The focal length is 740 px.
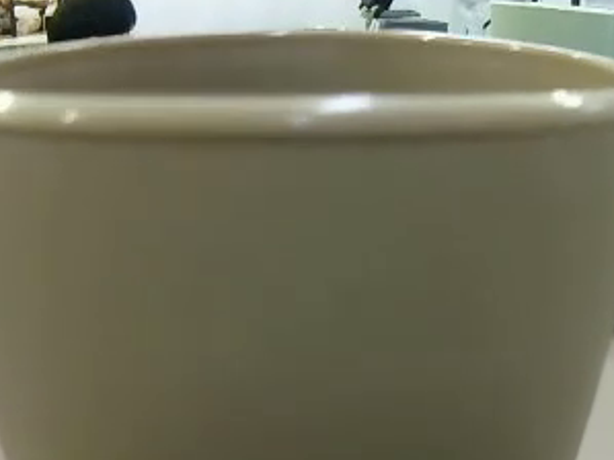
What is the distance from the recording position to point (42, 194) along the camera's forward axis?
2.11 inches

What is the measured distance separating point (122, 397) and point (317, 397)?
0.02m

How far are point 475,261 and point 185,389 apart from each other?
25 millimetres

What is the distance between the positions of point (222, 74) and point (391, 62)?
1.08 inches

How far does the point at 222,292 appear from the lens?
0.179ft

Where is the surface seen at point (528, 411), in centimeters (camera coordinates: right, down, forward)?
(2.1, 1.7, 6.7)

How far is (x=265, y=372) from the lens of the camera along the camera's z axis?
0.06 meters

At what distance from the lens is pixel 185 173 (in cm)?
5.1

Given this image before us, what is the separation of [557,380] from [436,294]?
0.79 inches

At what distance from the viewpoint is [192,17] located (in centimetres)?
287.1

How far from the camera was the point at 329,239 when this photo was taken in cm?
5.3

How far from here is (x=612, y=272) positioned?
67 mm

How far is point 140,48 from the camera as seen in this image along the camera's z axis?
0.12 metres

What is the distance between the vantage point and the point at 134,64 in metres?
0.12

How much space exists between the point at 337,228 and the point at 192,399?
0.02 meters

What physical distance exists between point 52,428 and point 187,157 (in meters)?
0.03

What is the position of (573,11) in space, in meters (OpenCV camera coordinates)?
(0.204, -0.171, 0.533)

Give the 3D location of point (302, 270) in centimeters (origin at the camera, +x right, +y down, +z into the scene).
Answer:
(0.0, 0.3, 5.4)
